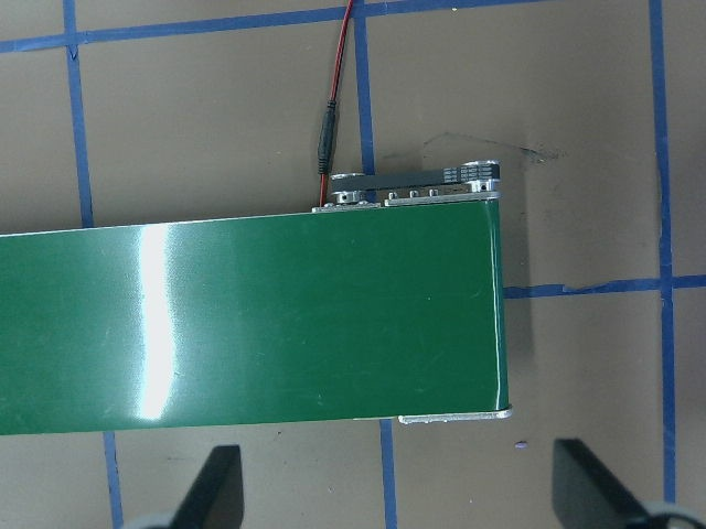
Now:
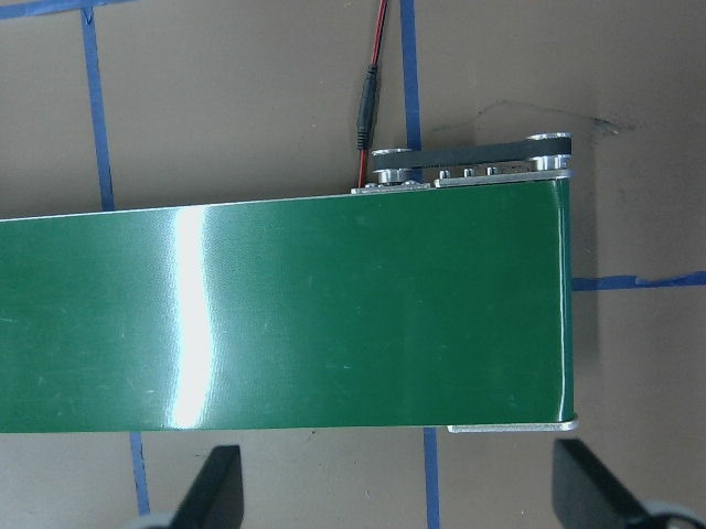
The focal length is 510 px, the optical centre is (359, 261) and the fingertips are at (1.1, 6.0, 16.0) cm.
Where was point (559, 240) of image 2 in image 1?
[491, 253]
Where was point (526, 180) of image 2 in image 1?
[462, 200]
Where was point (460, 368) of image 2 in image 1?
[409, 364]
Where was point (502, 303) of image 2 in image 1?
[444, 307]
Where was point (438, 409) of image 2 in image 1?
[390, 401]
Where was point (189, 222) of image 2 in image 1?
[159, 237]
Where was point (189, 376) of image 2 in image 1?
[154, 377]
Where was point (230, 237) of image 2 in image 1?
[197, 251]
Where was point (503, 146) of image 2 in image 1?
[443, 171]
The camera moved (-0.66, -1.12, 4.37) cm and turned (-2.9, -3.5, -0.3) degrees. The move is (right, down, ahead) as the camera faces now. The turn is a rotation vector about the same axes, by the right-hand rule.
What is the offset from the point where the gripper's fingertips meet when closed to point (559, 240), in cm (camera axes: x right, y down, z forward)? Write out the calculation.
Match in image 1: (491, 253)
Lens distortion: small
With the camera's turn undone = (491, 253) rotated by (2.9, 3.5, 0.3) degrees = (525, 228)
Shift in x = 525 - 559 = -34 px
Pixels from centre = 525 - 359 = 166 px
Depth = (focal length * move right - pixels from centre * move ahead) / shift = (510 * (-0.66) - 166 * 4.37) / (-34) = (-336.6 - 725.42) / (-34) = -1062.02 / (-34) = 31.2 cm
Right of the camera = (x - centre x) * depth / focal length = (559 - 359) * 31.2 / 510 = 12.2 cm
Down from the camera = (y - centre y) * depth / focal length = (240 - 261) * 31.2 / 510 = -1.3 cm
Offset = (right, down, depth) - fingertips = (12.2, -1.3, 31.2) - (1.1, 6.0, 16.0) = (11.1, -7.3, 15.2) cm
Would the fingertips close on that exact spot? no
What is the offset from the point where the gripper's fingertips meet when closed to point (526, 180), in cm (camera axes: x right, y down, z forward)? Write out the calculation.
Match in image 1: (462, 200)
Lens distortion: small
With the camera's turn undone = (462, 200) rotated by (2.9, 3.5, 0.3) degrees = (496, 173)
Shift in x = 496 - 526 = -30 px
Pixels from centre = 496 - 359 = 137 px
Depth = (focal length * move right - pixels from centre * move ahead) / shift = (510 * (-0.66) - 137 * 4.37) / (-30) = (-336.6 - 598.69) / (-30) = -935.29 / (-30) = 31.2 cm
Right of the camera = (x - centre x) * depth / focal length = (526 - 359) * 31.2 / 510 = 10.2 cm
Down from the camera = (y - centre y) * depth / focal length = (180 - 261) * 31.2 / 510 = -5.0 cm
Offset = (right, down, depth) - fingertips = (10.2, -5.0, 31.2) - (1.1, 6.0, 16.0) = (9.1, -11.0, 15.2) cm
Would the fingertips close on that exact spot? no
